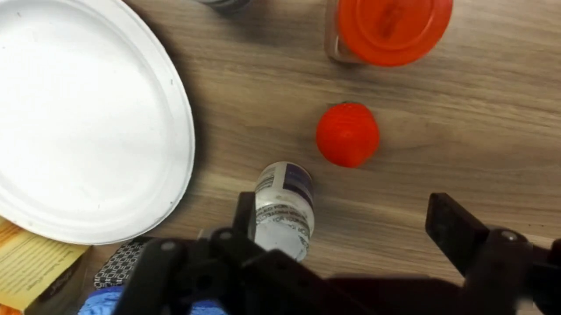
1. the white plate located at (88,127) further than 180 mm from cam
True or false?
true
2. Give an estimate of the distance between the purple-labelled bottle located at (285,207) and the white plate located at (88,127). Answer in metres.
0.183 m
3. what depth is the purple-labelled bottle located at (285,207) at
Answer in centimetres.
19.4 cm
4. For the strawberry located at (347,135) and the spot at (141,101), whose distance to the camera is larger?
the spot at (141,101)
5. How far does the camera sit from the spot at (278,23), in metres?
0.227 m
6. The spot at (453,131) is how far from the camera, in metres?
0.243 m
